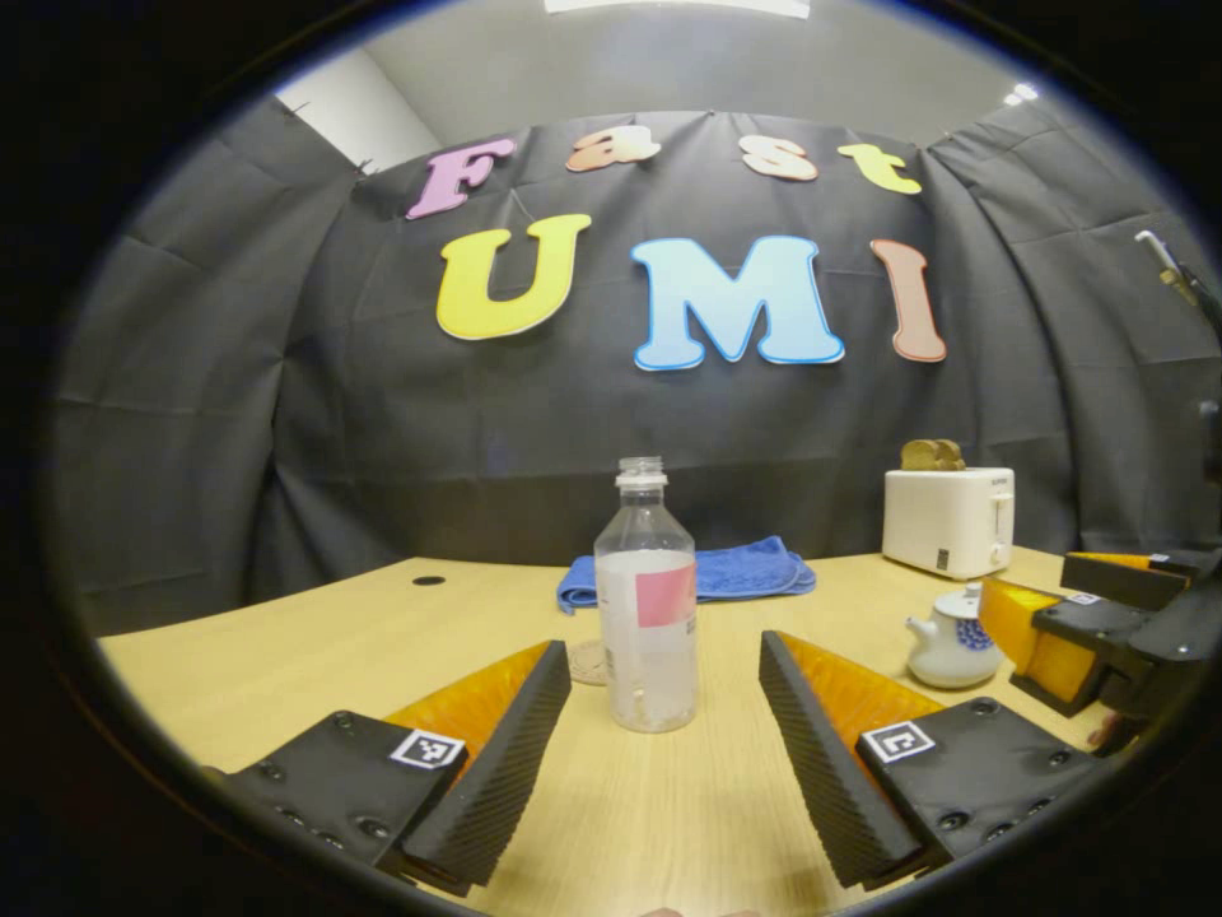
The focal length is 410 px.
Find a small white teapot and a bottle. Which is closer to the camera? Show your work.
Small white teapot: pixel (959, 657), depth ≈ 17.6 cm
Bottle: pixel (642, 545), depth ≈ 22.0 cm
Compare the depths: 17.6 < 22.0
Closer: small white teapot
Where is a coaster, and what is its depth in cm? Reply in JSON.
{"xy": [584, 653], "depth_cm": 33.5}
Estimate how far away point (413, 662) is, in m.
0.302
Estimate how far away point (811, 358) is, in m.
0.622
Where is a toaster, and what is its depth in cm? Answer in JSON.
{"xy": [947, 507], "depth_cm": 42.6}
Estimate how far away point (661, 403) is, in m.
0.649
